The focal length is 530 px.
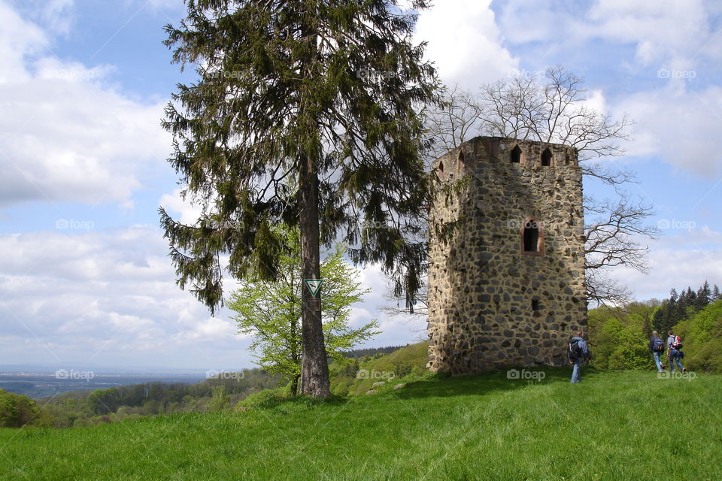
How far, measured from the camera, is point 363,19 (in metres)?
13.4

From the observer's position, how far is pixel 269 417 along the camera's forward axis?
991 centimetres

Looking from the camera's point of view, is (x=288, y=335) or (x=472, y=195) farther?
(x=288, y=335)

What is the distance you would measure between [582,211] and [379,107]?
9.18 m

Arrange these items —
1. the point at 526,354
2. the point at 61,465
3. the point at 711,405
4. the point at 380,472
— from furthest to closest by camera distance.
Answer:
the point at 526,354
the point at 711,405
the point at 61,465
the point at 380,472

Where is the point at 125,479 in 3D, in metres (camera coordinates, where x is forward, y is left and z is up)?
(6.22, 2.78, -2.82)

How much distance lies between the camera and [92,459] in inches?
280

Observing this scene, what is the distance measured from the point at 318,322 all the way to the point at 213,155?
4684mm

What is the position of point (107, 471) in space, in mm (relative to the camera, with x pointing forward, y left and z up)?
(6578, 3176, -2894)

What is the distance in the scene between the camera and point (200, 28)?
1311 centimetres

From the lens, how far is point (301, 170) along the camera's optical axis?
12.7 metres

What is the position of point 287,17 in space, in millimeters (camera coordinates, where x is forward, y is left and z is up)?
(13086, 1825, 5551)

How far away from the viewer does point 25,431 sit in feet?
29.6

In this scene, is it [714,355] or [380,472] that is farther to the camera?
[714,355]

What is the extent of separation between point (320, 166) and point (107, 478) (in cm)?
843

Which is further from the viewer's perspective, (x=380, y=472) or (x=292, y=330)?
(x=292, y=330)

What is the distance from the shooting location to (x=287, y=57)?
12875mm

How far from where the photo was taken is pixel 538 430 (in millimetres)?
7172

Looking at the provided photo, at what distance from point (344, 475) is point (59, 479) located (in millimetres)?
3560

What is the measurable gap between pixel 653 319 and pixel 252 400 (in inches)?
2015

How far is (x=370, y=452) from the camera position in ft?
23.5

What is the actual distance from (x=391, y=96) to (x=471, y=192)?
5.03 metres

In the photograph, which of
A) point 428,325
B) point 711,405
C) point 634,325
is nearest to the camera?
point 711,405
